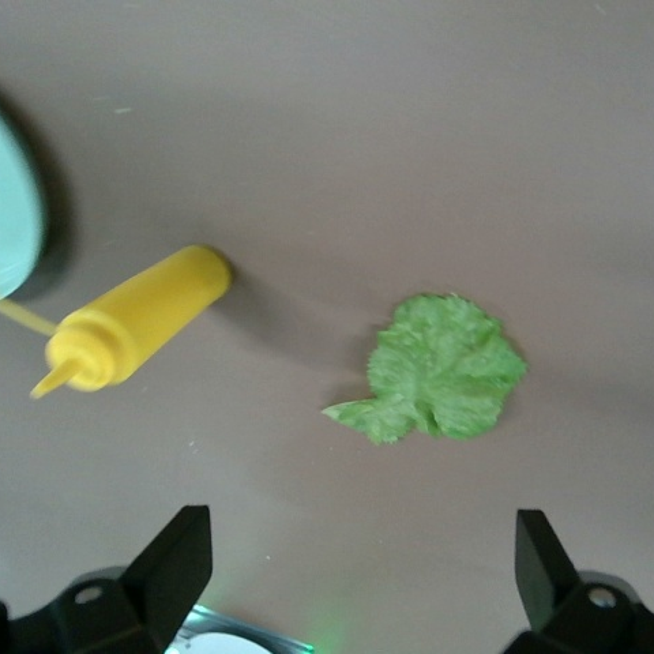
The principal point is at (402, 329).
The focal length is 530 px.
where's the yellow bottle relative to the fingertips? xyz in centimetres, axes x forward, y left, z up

(12.5, 15.5, 5.1)

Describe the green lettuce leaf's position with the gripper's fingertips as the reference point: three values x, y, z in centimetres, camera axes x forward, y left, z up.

(24.4, -4.5, 2.9)

